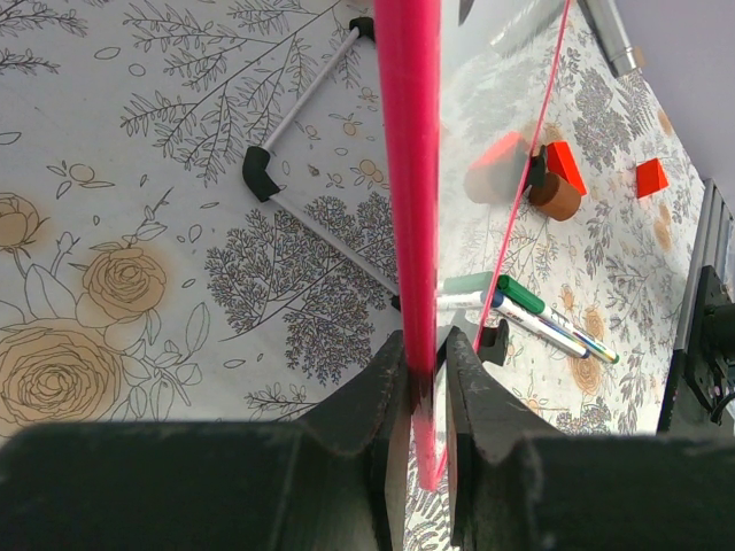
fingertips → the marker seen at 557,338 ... 22.1 cm
